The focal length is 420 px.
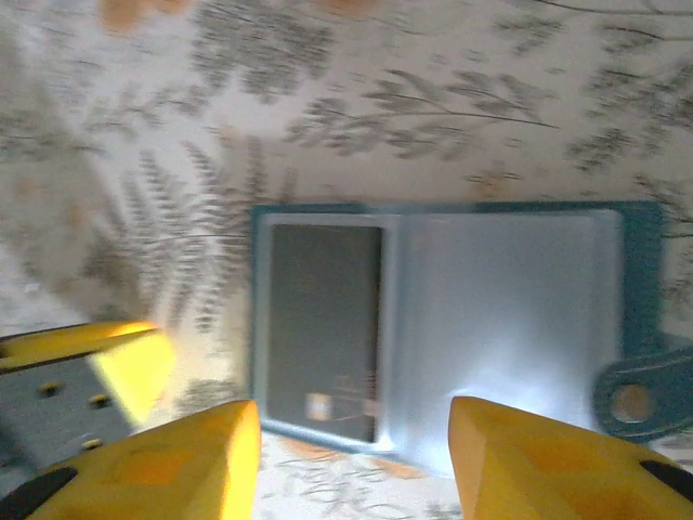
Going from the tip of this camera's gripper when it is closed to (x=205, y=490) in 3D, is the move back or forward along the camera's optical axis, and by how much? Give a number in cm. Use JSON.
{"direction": "back", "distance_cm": 3.2}

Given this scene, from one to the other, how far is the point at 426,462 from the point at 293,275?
0.294ft

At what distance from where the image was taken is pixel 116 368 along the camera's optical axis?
0.548 feet

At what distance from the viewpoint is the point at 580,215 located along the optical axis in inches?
5.66

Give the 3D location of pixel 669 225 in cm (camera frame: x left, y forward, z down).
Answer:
(-10.2, 13.4, -1.1)

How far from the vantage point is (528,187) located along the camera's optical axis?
0.151m

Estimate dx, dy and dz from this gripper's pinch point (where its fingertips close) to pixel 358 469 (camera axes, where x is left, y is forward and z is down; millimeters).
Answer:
(-3, 86, 54)

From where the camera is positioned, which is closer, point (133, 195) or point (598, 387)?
point (598, 387)

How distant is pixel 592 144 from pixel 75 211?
27.9 cm

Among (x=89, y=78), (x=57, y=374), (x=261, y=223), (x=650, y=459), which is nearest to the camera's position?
(x=650, y=459)

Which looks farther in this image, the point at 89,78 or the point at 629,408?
the point at 89,78

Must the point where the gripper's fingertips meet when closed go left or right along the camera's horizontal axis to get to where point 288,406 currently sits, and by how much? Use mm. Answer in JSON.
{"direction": "left", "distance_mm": 27}

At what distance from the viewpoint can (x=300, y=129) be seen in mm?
191

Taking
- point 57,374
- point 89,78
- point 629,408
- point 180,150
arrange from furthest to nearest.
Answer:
1. point 89,78
2. point 180,150
3. point 57,374
4. point 629,408

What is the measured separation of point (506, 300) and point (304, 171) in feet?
0.333

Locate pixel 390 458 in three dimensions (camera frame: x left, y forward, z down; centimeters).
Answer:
(-1.6, 16.6, 7.9)

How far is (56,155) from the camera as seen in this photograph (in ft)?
0.875

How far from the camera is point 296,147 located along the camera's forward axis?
0.192 m

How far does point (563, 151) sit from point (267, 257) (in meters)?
0.128

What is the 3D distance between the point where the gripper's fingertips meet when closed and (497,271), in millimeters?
81

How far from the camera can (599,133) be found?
0.142 m

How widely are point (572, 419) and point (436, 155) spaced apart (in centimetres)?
10.5

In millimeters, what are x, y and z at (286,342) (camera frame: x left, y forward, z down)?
(27, 181, 36)

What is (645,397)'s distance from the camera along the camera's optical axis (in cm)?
13.1

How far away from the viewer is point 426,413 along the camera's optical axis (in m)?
0.158

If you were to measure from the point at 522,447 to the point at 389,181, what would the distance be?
122mm
